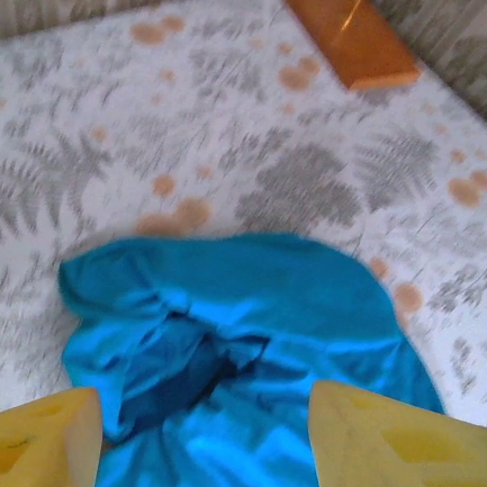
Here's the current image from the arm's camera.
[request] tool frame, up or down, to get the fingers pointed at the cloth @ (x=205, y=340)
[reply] down
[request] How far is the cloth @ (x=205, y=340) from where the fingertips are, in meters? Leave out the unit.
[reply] 0.219
